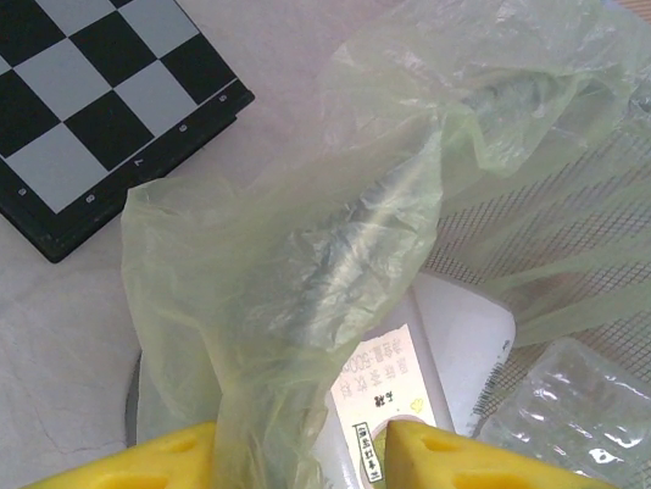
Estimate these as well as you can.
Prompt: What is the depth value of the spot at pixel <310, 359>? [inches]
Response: 3.3 inches

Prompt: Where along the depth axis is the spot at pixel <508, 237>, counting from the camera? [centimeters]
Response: 23.5 centimeters

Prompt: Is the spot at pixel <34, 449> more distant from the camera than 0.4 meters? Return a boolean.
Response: false

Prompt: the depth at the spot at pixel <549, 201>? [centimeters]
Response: 21.7 centimeters

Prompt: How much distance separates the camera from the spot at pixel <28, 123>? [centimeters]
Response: 27.9 centimeters

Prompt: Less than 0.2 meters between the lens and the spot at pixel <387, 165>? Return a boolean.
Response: true

